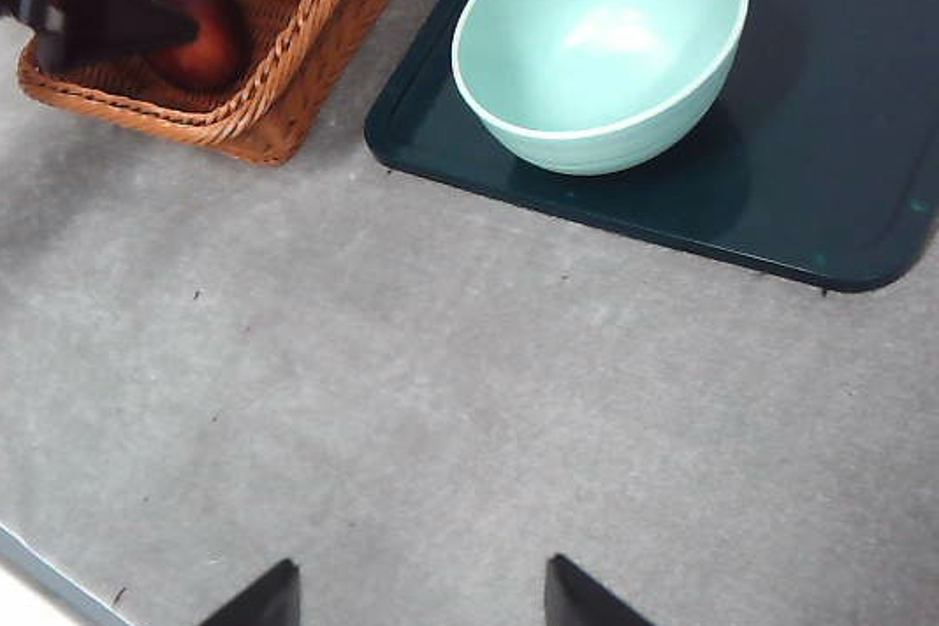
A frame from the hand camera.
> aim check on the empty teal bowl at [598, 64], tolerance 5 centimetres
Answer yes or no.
No
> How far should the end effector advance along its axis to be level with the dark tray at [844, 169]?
Moving straight along its axis, the tool tip reaches the level of the dark tray at [844, 169] after 22.9 centimetres.
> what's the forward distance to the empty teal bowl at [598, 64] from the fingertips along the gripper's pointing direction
Along the gripper's pointing direction, the empty teal bowl at [598, 64] lies ahead of the fingertips by 31.0 centimetres.
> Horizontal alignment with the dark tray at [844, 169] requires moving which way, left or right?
Relative to my fingers, the dark tray at [844, 169] is on my right.
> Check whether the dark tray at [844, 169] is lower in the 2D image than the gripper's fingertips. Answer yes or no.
No.
